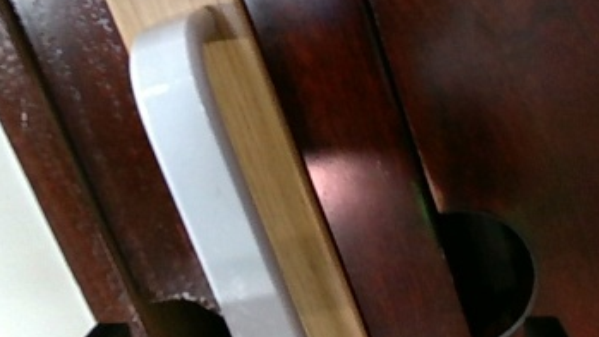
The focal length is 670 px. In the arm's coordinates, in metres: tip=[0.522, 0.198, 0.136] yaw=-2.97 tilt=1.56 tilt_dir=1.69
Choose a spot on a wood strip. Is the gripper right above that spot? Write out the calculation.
Wood strip: pixel (282, 212)
Where the gripper would land: (323, 297)
Offset right in the image ≈ -0.024 m
Offset up in the image ≈ 0.000 m
Image right, in the arm's axes = (cos(yaw), sin(yaw)) = (cos(-2.97), sin(-2.97)) = (-0.985, -0.171)
Image up, in the arm's axes = (-sin(yaw), cos(yaw)) = (0.171, -0.985)
Move = offset right × image right + offset up × image up = -0.024 × (-0.985, -0.171) + 0.000 × (0.171, -0.985) = (0.024, 0.004) m
New position = tip + move = (0.522, 0.198) + (0.024, 0.004) = (0.546, 0.202) m
Distance to move = √(0.024² + 0.004²) = 0.024 m
Lined up (within 0.02 m)? 0.024 ≥ 0.02, so no
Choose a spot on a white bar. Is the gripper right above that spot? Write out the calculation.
White bar: pixel (230, 246)
Where the gripper would land: (323, 297)
Offset right in the image ≈ -0.026 m
Offset up in the image ≈ 0.024 m
Image right, in the arm's axes = (cos(yaw), sin(yaw)) = (cos(-2.97), sin(-2.97)) = (-0.985, -0.171)
Image up, in the arm's axes = (-sin(yaw), cos(yaw)) = (0.171, -0.985)
Move = offset right × image right + offset up × image up = -0.026 × (-0.985, -0.171) + 0.024 × (0.171, -0.985) = (0.030, -0.019) m
New position = tip + move = (0.522, 0.198) + (0.030, -0.019) = (0.552, 0.179) m
Distance to move = √(0.030² + (-0.019)²) = 0.036 m
Lined up (within 0.02 m)? 0.036 ≥ 0.02, so no
